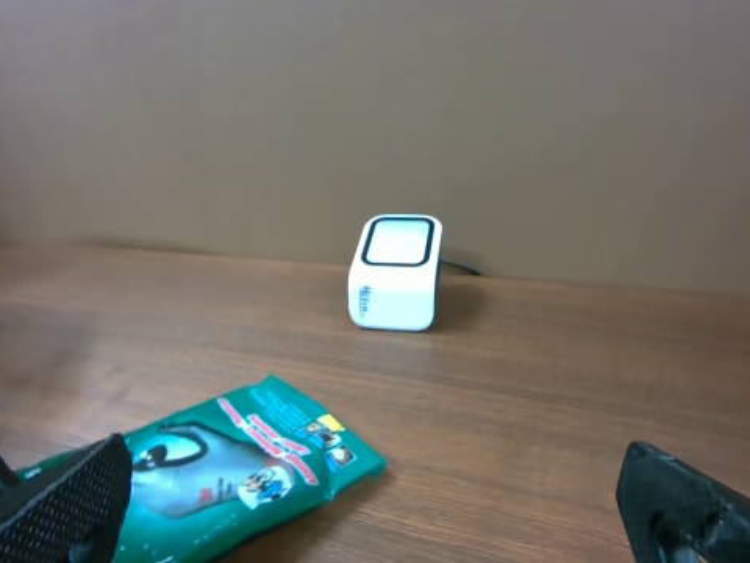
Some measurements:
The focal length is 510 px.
Seen from the camera, does reaching the white scanner from its left put the hand between the green pouch and the white scanner? -> yes
Suppose someone exchanges the positions of the green pouch and the white scanner; where would the green pouch sit relative to the white scanner in the photo, right or left? -> right
Does the white scanner fall short of being as far from the camera as the green pouch? -> no
